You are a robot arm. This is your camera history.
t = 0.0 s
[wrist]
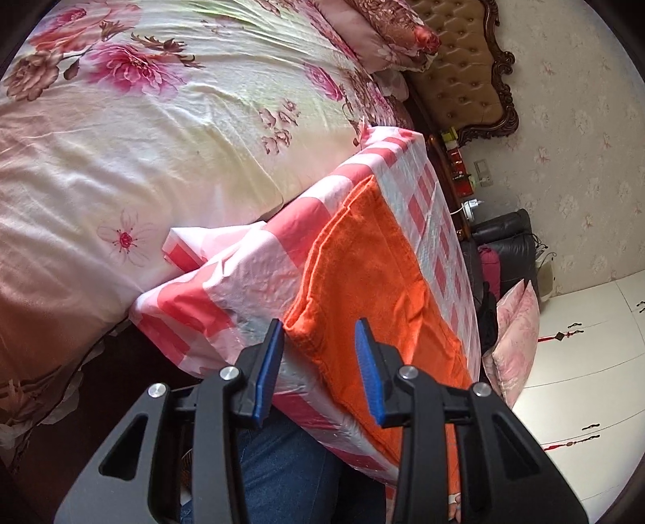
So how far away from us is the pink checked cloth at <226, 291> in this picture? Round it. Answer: 0.12 m
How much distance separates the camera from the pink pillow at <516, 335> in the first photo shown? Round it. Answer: 0.94 m
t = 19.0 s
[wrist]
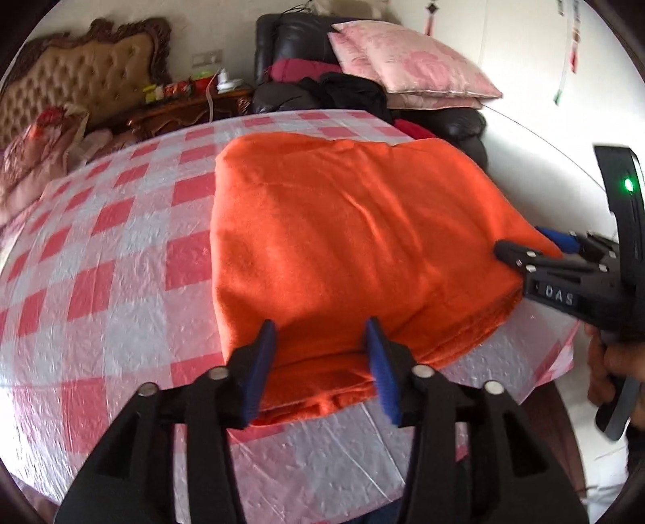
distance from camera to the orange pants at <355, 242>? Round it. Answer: 0.15 m
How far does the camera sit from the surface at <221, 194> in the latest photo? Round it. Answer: 0.19 m
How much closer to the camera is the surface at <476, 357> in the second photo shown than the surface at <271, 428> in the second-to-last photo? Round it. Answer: 0.12 m
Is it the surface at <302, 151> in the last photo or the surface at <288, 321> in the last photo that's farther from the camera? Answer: the surface at <302, 151> in the last photo
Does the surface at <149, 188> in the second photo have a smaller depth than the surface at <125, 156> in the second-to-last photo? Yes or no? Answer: no
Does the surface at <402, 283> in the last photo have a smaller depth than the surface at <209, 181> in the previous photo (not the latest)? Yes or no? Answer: yes
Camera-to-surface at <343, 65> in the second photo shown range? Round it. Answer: 0.77 m
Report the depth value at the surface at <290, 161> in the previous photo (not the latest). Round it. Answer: 0.37 m
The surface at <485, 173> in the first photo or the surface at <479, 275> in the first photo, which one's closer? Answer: the surface at <479, 275> in the first photo
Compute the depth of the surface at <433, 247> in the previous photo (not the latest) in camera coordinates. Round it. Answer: 0.42 m
